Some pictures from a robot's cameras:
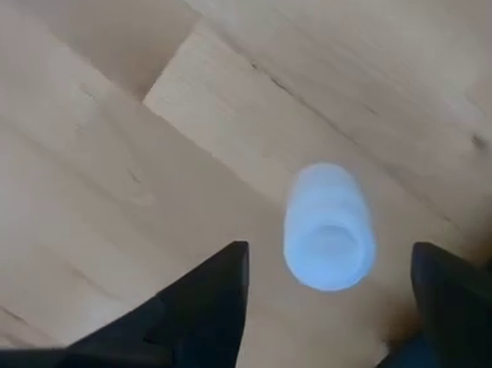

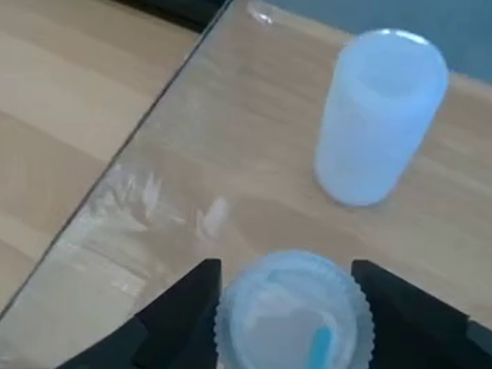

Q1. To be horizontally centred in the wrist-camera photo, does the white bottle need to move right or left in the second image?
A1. Left

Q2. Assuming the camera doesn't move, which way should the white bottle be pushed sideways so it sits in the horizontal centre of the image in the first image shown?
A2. Left

